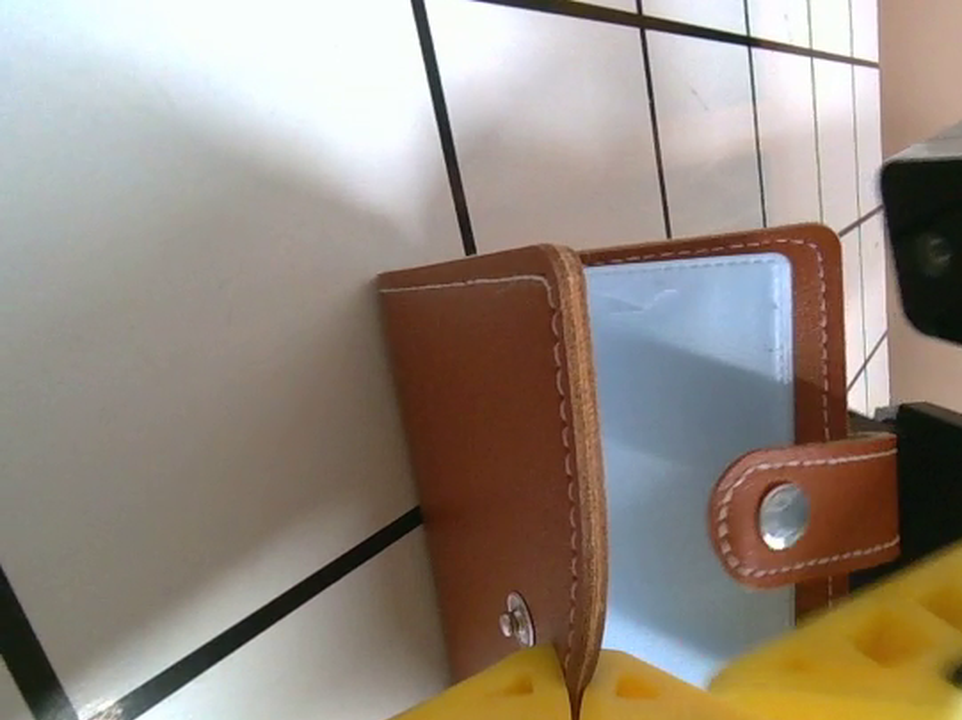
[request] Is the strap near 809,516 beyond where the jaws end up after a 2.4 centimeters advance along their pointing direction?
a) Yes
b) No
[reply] a
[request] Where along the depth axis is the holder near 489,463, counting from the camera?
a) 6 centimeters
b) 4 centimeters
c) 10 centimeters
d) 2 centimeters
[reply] c
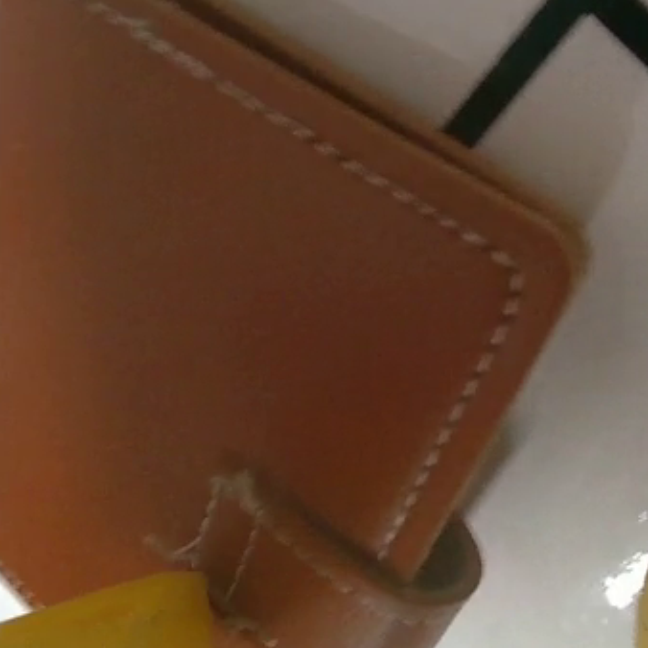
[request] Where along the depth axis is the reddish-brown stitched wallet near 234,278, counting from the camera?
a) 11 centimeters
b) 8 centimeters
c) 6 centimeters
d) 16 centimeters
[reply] b
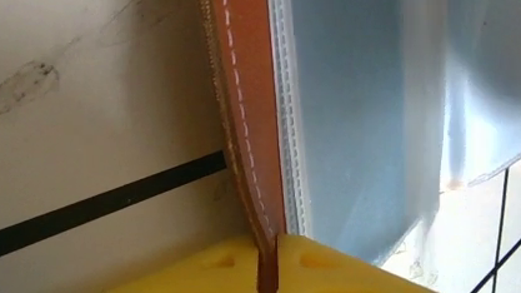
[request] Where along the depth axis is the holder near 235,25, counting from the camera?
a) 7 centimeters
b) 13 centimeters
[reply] a
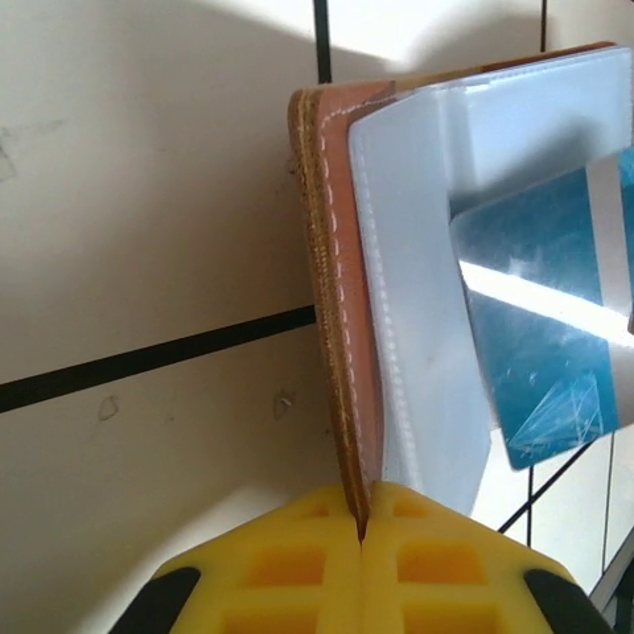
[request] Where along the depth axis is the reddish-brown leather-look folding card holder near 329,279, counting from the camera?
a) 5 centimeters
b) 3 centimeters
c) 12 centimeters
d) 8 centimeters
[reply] d
